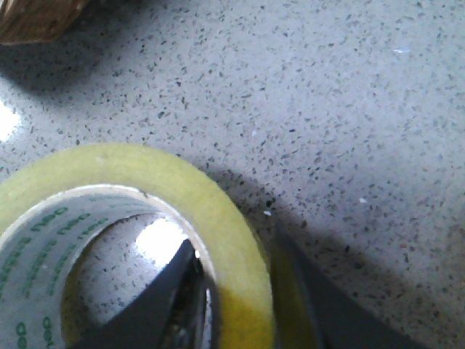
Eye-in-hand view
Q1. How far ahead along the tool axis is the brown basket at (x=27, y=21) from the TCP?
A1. Approx. 5.9 cm

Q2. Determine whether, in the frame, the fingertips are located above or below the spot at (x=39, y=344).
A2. Above

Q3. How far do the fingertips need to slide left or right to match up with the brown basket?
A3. Left: 8.6 cm

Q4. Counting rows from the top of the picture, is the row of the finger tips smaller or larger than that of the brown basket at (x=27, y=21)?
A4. Larger

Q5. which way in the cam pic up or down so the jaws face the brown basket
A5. Up

